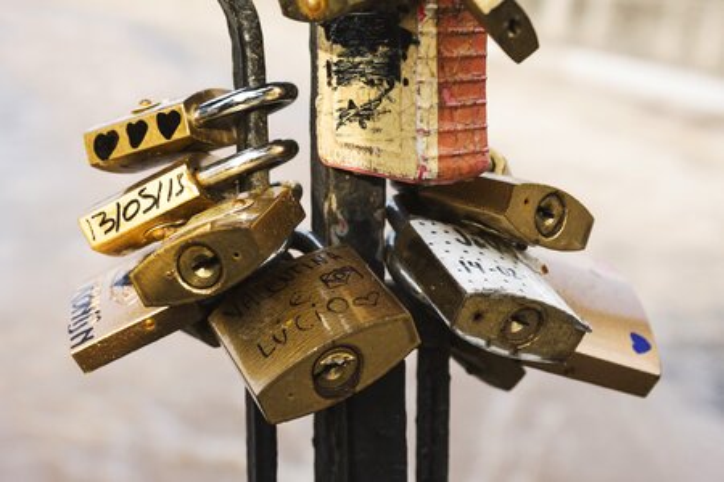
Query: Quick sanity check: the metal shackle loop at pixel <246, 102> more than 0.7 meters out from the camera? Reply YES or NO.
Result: NO
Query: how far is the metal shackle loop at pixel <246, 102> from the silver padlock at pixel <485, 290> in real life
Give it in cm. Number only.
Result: 6.5
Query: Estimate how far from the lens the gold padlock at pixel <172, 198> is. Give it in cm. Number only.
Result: 32.7
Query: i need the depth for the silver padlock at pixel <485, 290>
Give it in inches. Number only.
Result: 12.1
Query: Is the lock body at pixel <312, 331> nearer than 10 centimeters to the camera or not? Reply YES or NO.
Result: NO
